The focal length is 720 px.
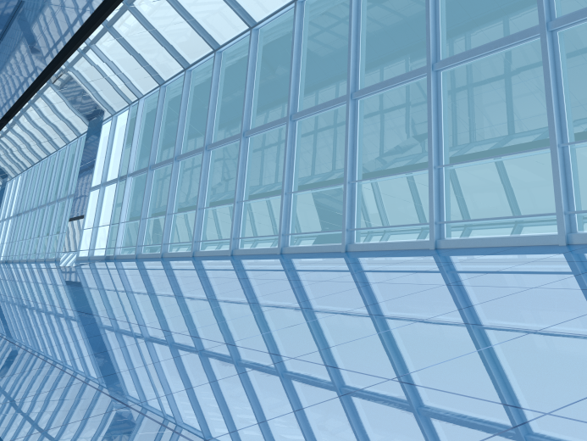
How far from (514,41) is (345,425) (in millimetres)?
6410

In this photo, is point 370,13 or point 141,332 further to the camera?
point 370,13

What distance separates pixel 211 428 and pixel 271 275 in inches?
244

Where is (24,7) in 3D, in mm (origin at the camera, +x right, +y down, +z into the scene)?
(-3454, -2566, 8740)

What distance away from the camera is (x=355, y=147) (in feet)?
37.9

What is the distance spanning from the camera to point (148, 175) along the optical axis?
20339 mm

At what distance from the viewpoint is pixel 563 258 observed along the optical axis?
701 cm

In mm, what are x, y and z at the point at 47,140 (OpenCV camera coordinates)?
(-8691, -2602, 25663)

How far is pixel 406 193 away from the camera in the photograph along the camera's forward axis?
145ft

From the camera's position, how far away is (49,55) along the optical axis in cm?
1098

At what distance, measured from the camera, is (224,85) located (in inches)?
1545

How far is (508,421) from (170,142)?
36077 mm

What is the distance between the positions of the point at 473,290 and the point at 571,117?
4998 centimetres

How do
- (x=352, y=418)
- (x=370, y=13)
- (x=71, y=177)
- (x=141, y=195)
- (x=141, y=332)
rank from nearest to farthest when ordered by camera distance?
1. (x=352, y=418)
2. (x=141, y=332)
3. (x=71, y=177)
4. (x=141, y=195)
5. (x=370, y=13)

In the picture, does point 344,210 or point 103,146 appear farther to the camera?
point 103,146

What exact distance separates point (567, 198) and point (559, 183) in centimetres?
18

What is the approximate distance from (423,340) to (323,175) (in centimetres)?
3572

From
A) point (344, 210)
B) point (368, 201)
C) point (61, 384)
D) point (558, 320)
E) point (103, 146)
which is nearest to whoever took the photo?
point (558, 320)

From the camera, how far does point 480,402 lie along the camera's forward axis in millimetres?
3392

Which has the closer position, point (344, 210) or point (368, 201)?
point (344, 210)

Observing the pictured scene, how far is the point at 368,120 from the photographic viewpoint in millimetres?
43319

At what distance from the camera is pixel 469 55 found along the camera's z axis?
365 inches

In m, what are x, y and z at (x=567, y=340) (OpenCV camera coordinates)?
(1.36, 0.54, 4.14)
